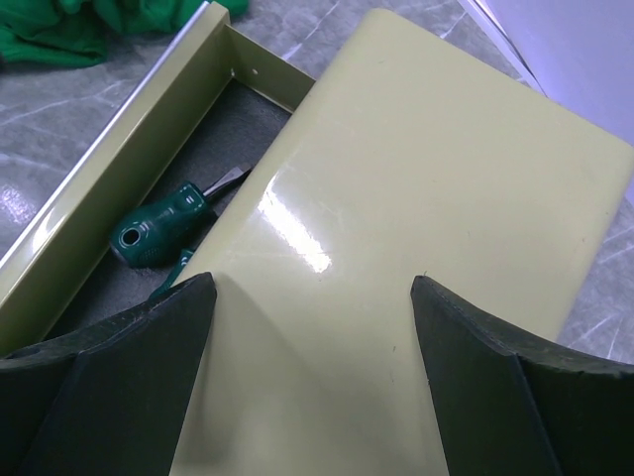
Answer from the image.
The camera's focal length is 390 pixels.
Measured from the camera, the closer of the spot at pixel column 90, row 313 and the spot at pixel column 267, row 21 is the spot at pixel column 90, row 313.
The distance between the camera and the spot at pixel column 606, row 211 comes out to 16.4 centimetres.
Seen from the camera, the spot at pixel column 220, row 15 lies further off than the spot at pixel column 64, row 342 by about 13.6 centimetres.
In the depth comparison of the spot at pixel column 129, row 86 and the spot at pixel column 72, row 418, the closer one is the spot at pixel column 72, row 418.
